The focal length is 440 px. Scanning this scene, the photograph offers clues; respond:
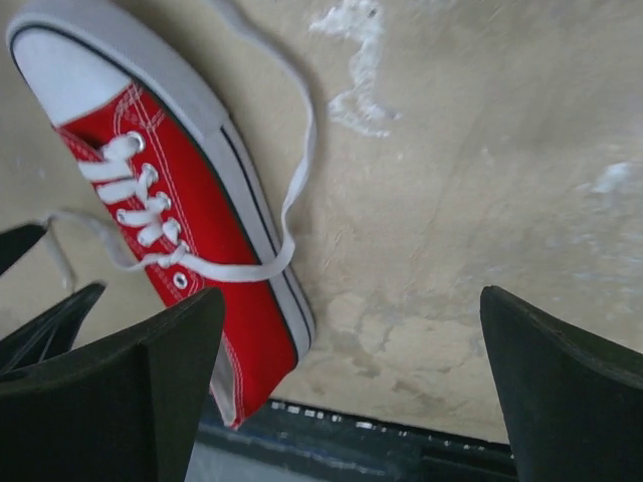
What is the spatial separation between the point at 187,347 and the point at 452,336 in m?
0.184

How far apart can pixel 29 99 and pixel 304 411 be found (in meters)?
0.311

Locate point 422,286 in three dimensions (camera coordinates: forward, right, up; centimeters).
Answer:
(24.6, 5.8, -2.6)

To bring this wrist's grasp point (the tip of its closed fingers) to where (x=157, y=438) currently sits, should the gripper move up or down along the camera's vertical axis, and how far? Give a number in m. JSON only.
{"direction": "down", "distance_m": 0.027}

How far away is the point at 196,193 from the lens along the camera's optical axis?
226mm

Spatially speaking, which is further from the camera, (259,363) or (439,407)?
(439,407)

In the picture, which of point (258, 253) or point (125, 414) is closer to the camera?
point (125, 414)

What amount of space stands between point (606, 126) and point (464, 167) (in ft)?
0.190

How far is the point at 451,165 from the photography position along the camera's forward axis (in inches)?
7.76

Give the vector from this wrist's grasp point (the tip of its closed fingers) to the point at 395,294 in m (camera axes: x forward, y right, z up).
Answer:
(0.110, 0.034, -0.014)

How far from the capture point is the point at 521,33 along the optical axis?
0.512 ft

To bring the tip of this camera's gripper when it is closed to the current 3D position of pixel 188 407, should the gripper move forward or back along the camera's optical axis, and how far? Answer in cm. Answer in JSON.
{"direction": "back", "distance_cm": 3.0}

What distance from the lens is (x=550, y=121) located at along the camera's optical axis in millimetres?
168

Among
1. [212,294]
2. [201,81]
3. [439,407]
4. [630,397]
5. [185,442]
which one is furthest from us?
[439,407]

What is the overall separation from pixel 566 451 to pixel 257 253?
0.620ft

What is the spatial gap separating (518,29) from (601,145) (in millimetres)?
56

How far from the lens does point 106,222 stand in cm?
34.7

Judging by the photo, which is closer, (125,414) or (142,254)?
(125,414)

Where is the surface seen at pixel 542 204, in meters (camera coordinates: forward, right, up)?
(0.188, 0.099, 0.016)

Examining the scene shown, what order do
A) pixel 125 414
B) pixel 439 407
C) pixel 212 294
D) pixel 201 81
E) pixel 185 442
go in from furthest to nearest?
pixel 439 407
pixel 201 81
pixel 212 294
pixel 185 442
pixel 125 414

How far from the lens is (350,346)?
1.005 feet

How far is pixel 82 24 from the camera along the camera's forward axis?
0.195 metres

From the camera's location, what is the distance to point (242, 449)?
0.475m

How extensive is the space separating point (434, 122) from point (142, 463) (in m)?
0.163

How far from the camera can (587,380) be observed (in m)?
0.077

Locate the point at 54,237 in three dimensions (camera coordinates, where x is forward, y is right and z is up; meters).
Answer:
(0.393, -0.229, 0.003)

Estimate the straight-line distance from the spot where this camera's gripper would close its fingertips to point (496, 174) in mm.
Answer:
93
